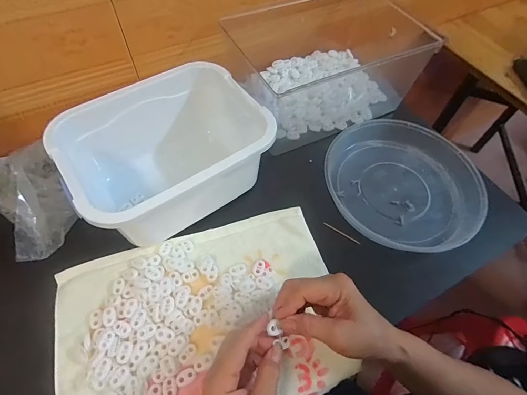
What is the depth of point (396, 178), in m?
0.467
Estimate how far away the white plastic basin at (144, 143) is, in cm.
44.2
